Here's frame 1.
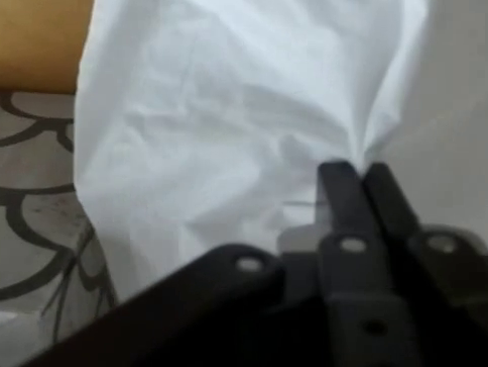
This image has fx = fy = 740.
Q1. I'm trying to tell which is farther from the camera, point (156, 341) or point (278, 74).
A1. It's point (278, 74).

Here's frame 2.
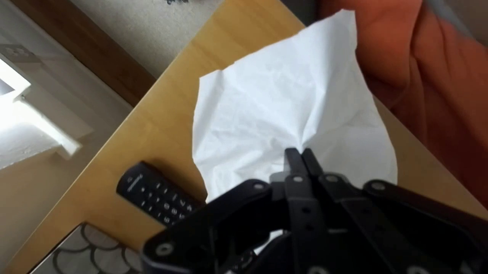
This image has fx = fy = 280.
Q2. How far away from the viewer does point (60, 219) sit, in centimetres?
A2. I'd say 34.7 centimeters.

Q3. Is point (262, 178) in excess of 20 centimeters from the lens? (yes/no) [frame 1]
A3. no

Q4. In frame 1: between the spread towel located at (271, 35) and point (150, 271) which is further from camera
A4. Point (150, 271) is further away.

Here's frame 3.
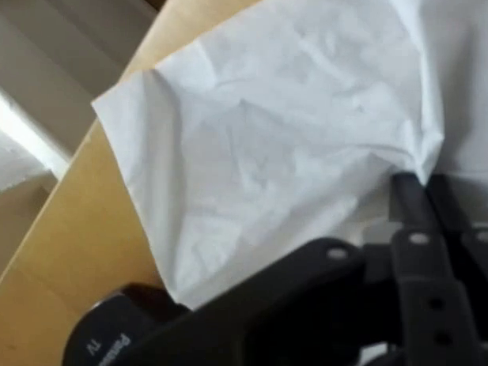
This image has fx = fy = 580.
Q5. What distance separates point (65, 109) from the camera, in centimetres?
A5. Maybe 63.7 centimeters.

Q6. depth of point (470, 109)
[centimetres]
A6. The camera is 14.6 centimeters from point (470, 109).

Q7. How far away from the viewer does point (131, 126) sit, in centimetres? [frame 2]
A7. Roughly 31.7 centimeters.

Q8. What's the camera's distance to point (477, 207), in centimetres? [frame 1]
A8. I'd estimate 16.2 centimeters.

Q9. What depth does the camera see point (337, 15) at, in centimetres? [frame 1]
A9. Roughly 15.3 centimeters.

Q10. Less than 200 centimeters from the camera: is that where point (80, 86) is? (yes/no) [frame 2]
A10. yes

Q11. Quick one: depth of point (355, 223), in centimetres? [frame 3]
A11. Point (355, 223) sits about 16.5 centimeters away.

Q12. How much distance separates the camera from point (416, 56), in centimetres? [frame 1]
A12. 15.0 centimeters or so.

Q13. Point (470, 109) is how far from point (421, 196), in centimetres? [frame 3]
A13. Roughly 2.6 centimeters in a straight line.

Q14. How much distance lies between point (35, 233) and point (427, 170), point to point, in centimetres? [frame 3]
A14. Close to 15.0 centimeters.

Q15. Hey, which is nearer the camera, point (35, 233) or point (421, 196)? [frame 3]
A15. Closer: point (421, 196)

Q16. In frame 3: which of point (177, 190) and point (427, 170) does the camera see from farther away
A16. I think point (177, 190).

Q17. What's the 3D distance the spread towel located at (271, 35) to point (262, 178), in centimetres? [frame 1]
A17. roughly 3.2 centimeters

